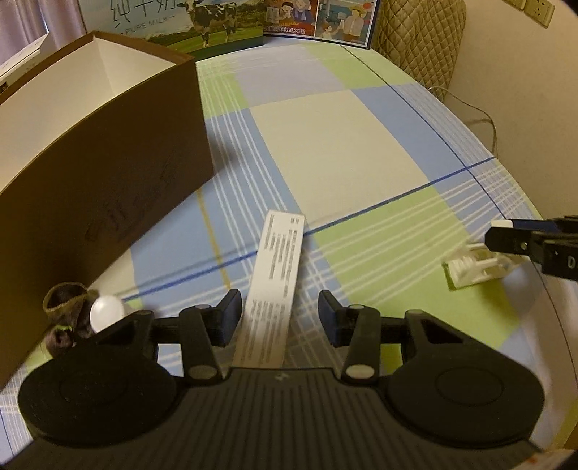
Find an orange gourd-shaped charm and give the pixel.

I don't see an orange gourd-shaped charm.

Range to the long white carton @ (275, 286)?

17.0 centimeters or so.

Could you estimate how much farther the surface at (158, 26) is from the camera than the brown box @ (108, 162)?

That's about 12.5 centimeters.

